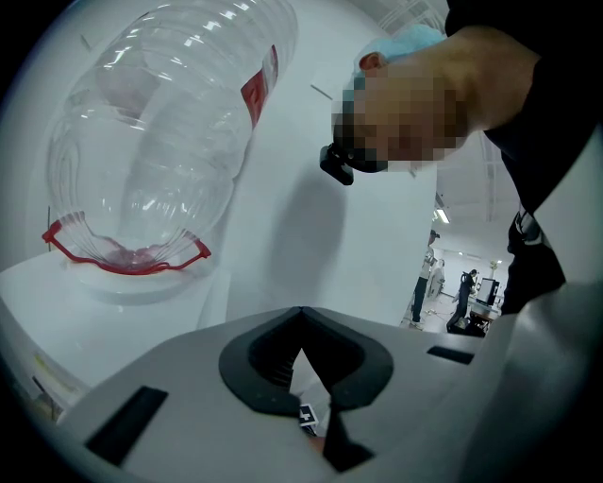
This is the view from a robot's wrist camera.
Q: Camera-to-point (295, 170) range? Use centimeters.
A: 33.5
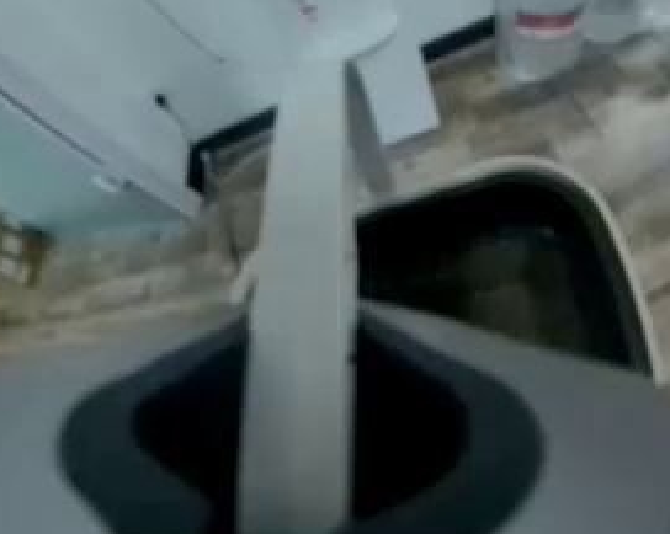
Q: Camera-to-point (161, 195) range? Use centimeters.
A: 112.3
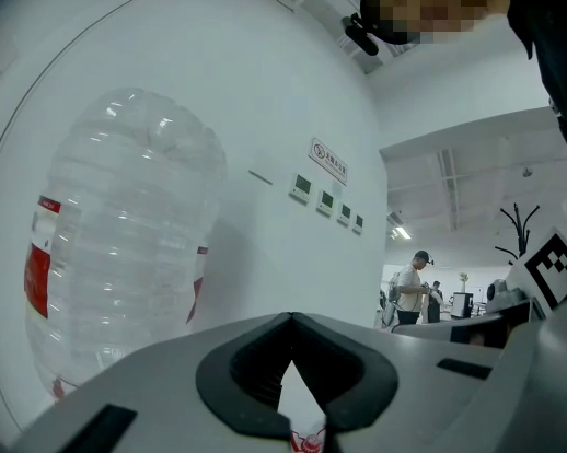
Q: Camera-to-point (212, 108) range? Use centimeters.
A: 40.7
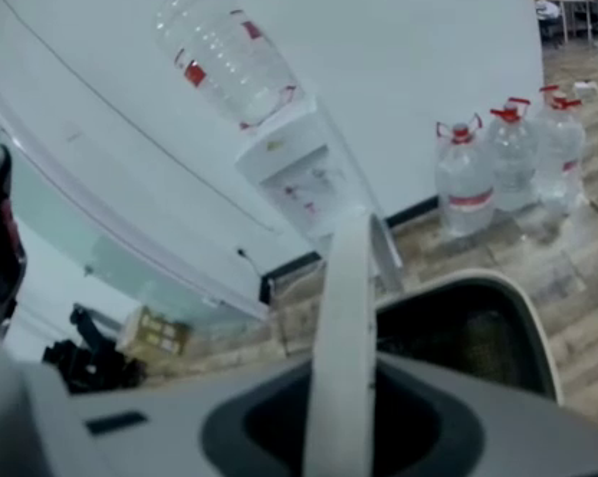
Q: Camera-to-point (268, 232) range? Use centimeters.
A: 118.4
